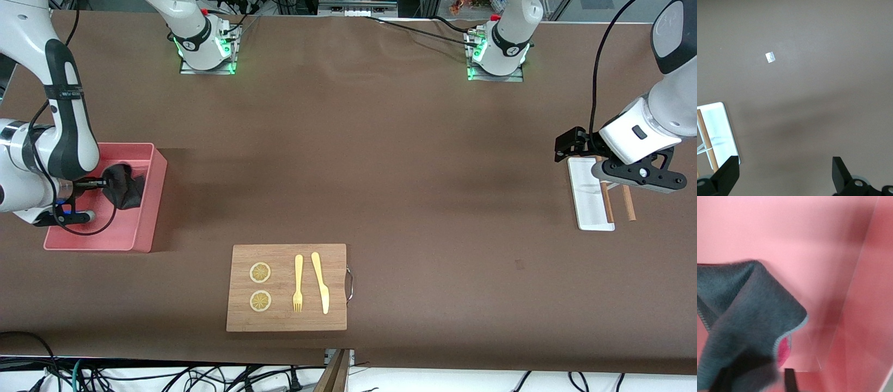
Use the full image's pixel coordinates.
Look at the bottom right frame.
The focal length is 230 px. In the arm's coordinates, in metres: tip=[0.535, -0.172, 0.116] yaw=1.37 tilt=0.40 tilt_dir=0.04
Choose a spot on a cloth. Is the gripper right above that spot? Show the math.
Cloth: pixel (741, 328)
Going straight down, the gripper lands at: (758, 381)
Gap right in the image ≈ -0.010 m
Gap up in the image ≈ 0.021 m
Image right, in the arm's axes = (cos(yaw), sin(yaw)) = (cos(1.37), sin(1.37)) = (0.199, 0.980)
Image up, in the arm's axes = (-sin(yaw), cos(yaw)) = (-0.980, 0.199)
Move = gap right × image right + gap up × image up = -0.010 × (0.199, 0.980) + 0.021 × (-0.980, 0.199) = (-0.023, -0.006) m
Target = tip + move = (0.535, -0.172) + (-0.023, -0.006) = (0.512, -0.178) m
Distance to move = √((-0.023)² + (-0.006)²) = 0.024 m
Lined up (within 0.02 m)? 0.024 ≥ 0.02, so no
